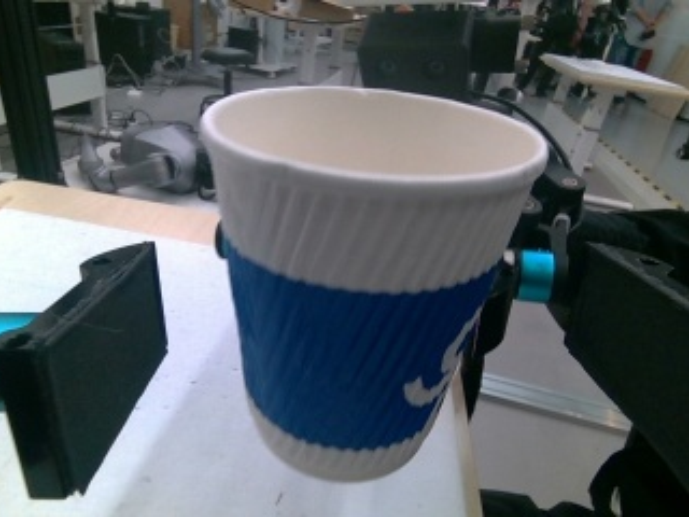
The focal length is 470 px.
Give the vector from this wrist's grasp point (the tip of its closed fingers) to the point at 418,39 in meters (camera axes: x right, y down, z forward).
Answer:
(0.021, -0.084, 0.054)

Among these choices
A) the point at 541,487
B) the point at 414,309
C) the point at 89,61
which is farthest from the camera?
the point at 89,61

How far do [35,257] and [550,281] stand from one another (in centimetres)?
48.9

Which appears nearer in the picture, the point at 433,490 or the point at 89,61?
the point at 433,490

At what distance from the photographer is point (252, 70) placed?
150.71 inches

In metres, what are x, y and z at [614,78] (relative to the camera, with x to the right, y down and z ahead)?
(1.418, -0.946, 2.501)

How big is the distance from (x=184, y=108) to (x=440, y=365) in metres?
3.33

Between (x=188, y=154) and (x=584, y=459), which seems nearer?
(x=584, y=459)

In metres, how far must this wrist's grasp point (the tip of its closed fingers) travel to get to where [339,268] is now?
0.03

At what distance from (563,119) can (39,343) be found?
11.535 ft

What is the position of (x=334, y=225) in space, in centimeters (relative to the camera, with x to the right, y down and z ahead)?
(-0.2, -0.6, 8.0)

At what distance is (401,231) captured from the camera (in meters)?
0.08

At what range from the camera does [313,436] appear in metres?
0.11

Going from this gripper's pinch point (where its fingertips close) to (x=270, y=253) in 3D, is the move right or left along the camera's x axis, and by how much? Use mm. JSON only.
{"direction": "left", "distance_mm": 19}

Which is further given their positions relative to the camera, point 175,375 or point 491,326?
point 175,375

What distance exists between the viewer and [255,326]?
0.10m

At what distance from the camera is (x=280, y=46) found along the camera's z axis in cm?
379.2

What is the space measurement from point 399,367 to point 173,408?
0.27 metres

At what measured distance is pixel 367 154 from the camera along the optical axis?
0.393 ft

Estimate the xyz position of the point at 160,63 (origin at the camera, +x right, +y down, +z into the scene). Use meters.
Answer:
(-1.445, -1.531, 3.569)

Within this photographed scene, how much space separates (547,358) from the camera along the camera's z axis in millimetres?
1448

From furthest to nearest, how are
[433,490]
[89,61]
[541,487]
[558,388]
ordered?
1. [89,61]
2. [558,388]
3. [541,487]
4. [433,490]

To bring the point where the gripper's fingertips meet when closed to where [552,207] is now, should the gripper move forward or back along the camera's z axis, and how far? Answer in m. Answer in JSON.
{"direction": "forward", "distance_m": 0.042}

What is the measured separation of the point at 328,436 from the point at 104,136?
265.5cm

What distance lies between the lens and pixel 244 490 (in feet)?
0.91

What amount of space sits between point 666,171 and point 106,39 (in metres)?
3.89

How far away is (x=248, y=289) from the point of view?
99 mm
